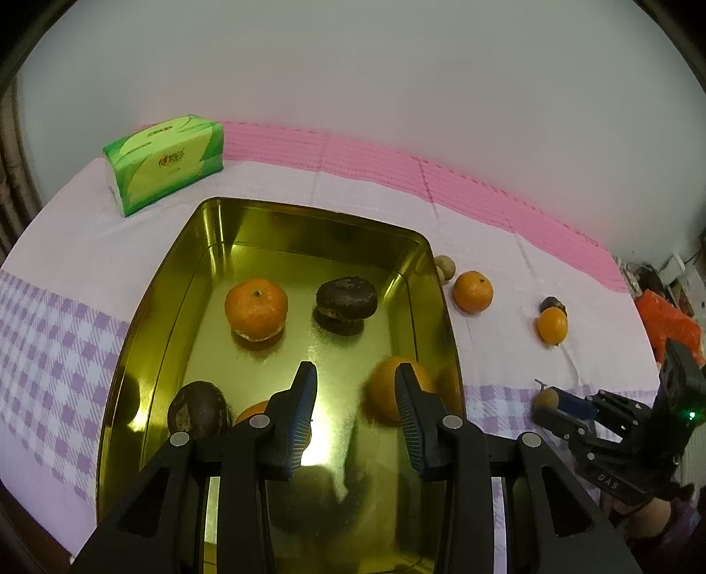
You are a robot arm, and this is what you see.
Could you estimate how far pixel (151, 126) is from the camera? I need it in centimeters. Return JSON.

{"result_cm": 38.3}

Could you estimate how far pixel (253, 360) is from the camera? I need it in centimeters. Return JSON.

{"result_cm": 17.6}

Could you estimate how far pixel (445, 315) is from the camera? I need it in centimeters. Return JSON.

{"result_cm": 17.5}

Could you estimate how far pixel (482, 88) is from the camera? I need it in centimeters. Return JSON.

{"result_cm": 31.7}

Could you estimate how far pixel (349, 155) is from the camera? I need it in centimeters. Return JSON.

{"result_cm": 39.4}

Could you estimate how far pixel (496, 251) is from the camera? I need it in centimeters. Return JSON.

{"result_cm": 34.1}

